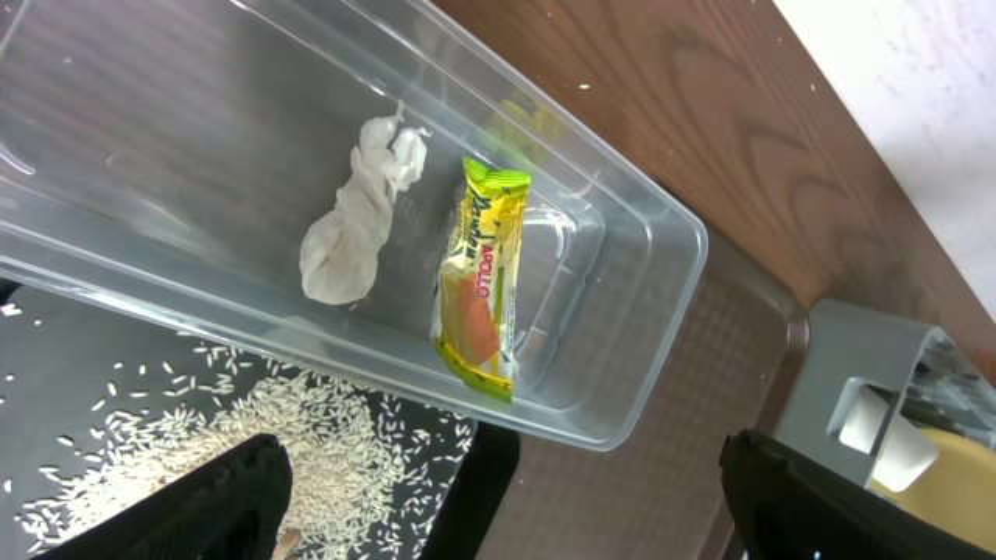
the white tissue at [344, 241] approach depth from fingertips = 15.9 centimetres.
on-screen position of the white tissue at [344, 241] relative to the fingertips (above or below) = Above.
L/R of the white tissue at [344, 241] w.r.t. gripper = Left.
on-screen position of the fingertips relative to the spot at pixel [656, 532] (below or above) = Above.
